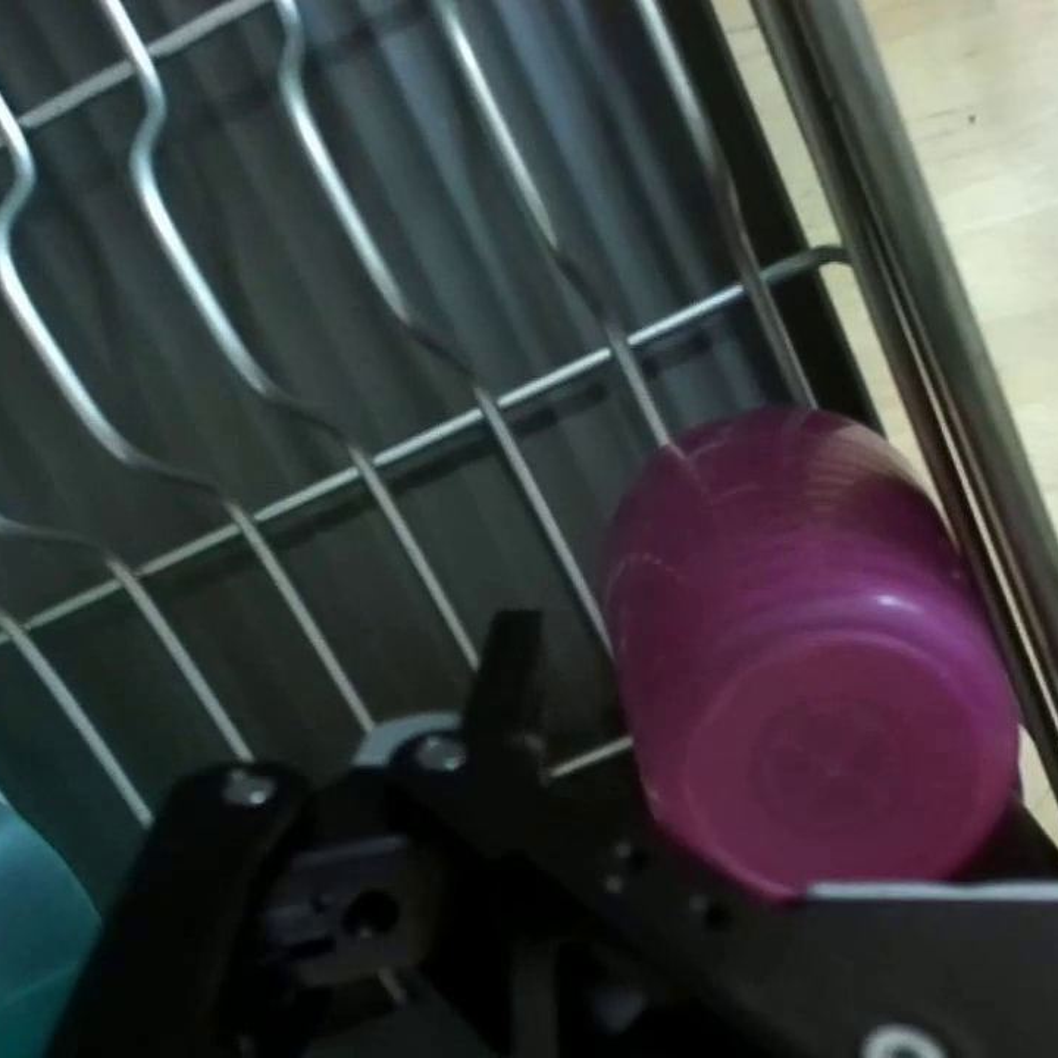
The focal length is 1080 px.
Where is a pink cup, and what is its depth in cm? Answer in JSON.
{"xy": [804, 656], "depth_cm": 15.2}
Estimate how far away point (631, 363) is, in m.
0.229
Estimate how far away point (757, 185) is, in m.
0.222
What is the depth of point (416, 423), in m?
0.242
